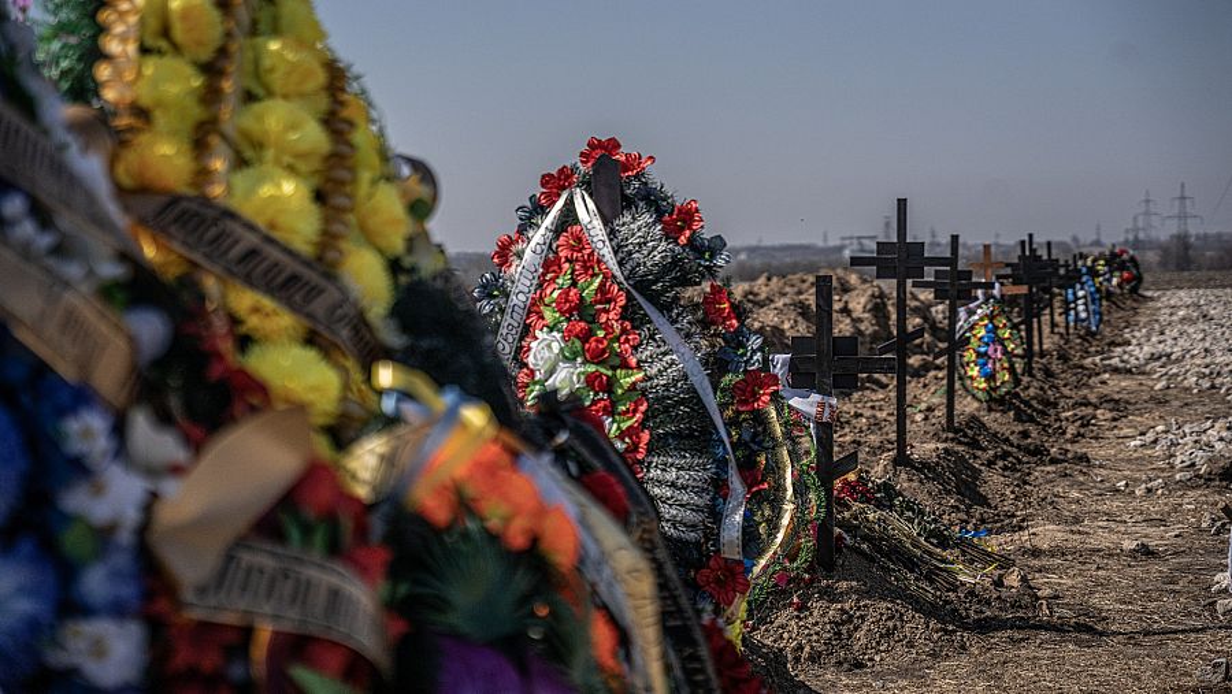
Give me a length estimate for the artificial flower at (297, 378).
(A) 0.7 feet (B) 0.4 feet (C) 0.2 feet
B
